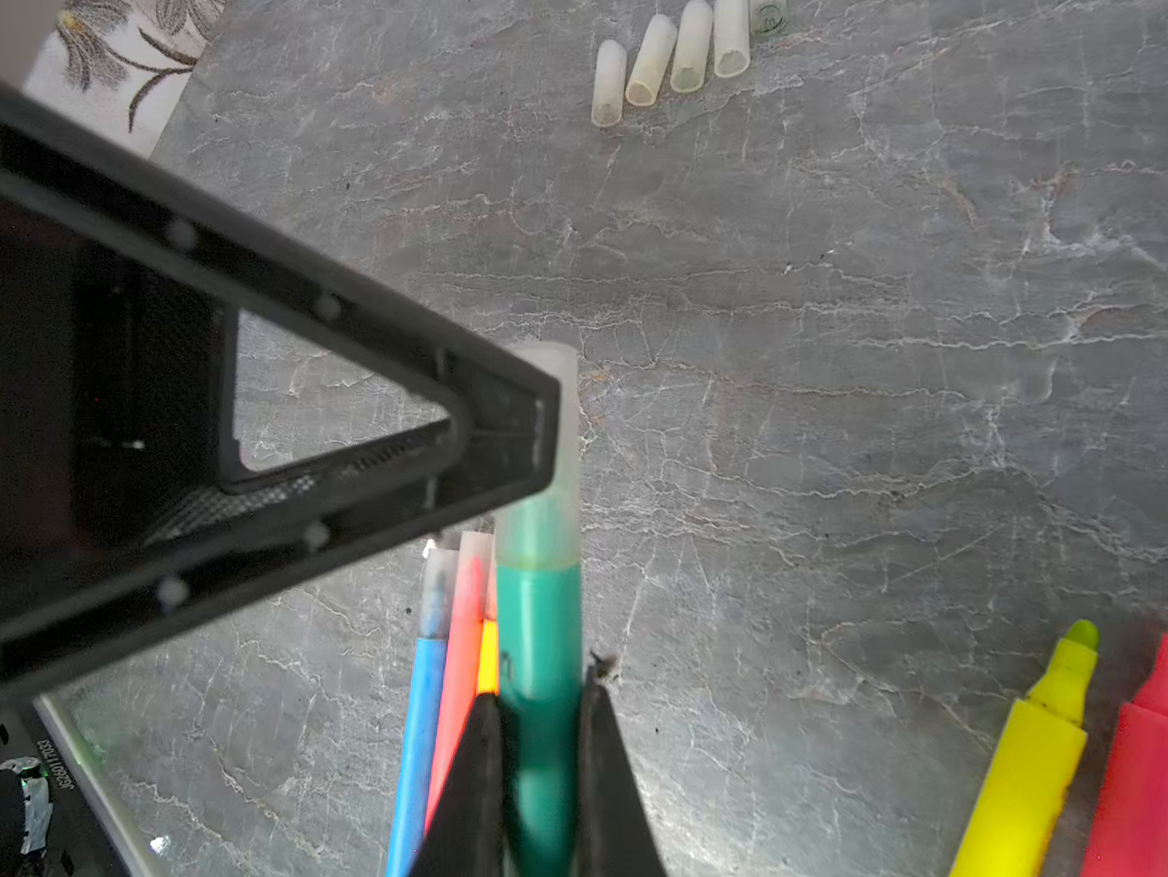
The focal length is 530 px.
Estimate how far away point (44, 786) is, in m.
0.311
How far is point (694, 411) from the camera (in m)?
0.215
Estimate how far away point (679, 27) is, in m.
0.267
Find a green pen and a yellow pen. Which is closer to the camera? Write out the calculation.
Green pen: at (536, 553), depth ≈ 8.8 cm
Yellow pen: at (999, 859), depth ≈ 13.8 cm
Comparison: 8.8 < 13.8
Closer: green pen
